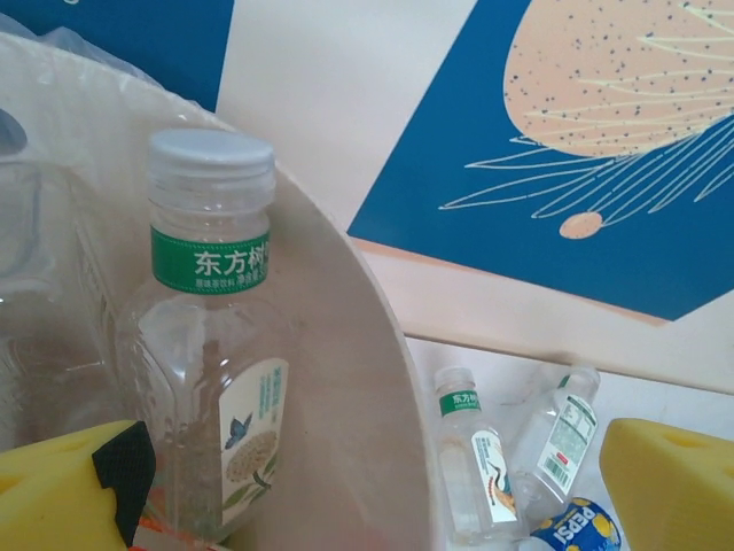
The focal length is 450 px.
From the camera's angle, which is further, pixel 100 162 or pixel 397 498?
pixel 100 162

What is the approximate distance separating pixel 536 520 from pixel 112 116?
17.86 inches

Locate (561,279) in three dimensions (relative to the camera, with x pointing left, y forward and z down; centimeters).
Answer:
(-19.7, 45.8, 0.5)

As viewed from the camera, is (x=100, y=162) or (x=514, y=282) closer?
(x=100, y=162)

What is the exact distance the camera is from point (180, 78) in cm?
28.0

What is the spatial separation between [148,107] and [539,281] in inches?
15.59

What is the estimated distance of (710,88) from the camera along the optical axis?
0.291m

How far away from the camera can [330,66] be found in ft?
0.903

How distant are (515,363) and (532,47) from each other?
15.65 inches

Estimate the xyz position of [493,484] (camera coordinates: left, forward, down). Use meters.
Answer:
(-0.111, 0.393, 0.184)

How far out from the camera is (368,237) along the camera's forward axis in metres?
0.401

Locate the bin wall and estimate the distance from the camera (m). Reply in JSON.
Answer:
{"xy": [367, 379], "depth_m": 0.156}

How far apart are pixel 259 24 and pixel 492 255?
0.277 m

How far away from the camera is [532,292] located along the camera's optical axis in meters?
0.477

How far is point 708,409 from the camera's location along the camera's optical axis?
26.27 inches

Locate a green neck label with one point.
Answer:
(211, 264)

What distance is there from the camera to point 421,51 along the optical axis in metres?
0.269

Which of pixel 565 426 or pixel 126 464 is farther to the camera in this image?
pixel 565 426

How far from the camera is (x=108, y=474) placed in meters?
0.081
